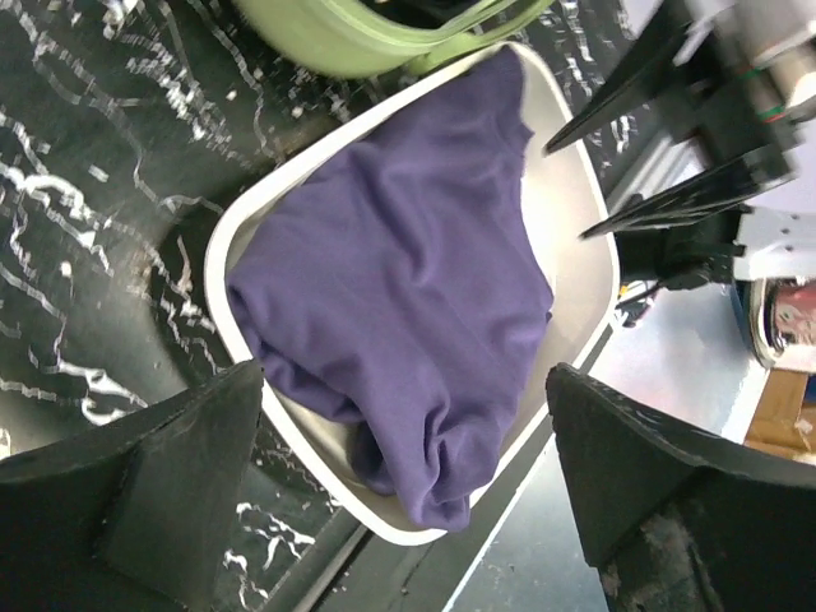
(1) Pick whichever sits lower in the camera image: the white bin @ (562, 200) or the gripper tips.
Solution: The gripper tips are lower in the camera image.
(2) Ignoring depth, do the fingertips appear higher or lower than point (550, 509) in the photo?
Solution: In the photo, the fingertips appear higher than point (550, 509).
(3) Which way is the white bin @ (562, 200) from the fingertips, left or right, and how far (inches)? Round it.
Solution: For the white bin @ (562, 200): 6 in to the right.
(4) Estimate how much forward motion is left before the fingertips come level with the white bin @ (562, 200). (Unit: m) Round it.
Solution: 0.32 m or so.
